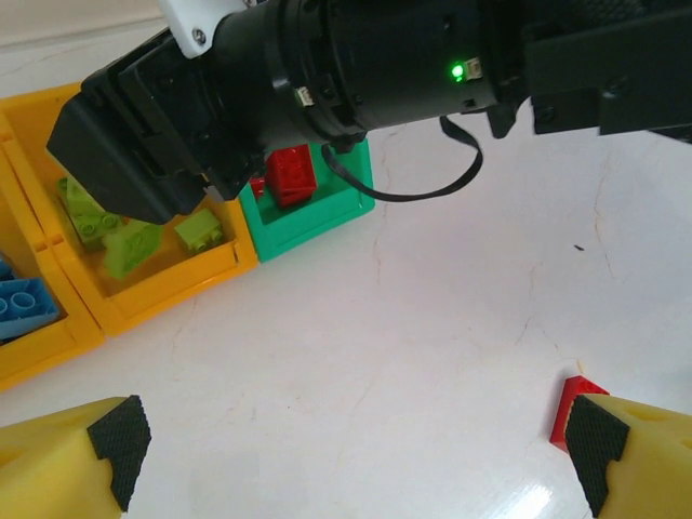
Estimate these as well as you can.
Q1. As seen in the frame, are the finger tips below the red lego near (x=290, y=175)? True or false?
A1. True.

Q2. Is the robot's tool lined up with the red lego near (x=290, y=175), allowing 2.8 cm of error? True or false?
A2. false

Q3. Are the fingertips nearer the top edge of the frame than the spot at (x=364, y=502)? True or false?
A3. True.

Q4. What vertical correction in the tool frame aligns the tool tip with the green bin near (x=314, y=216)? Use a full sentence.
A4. For the arm to point straight at the green bin near (x=314, y=216), its up/down shift in the gripper's frame is 5.2 cm down.

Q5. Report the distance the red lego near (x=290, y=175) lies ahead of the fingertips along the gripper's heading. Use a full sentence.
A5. The remaining forward travel before the fingers are even with the red lego near (x=290, y=175) is 29.3 cm.

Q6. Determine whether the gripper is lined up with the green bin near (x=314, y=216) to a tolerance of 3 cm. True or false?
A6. false

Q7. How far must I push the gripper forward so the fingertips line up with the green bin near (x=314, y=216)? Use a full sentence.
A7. To be level with the green bin near (x=314, y=216), the gripper must still advance 27.1 cm.

